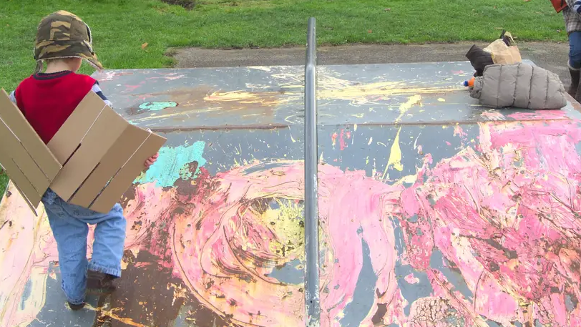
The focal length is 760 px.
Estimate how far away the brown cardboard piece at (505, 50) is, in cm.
494.5
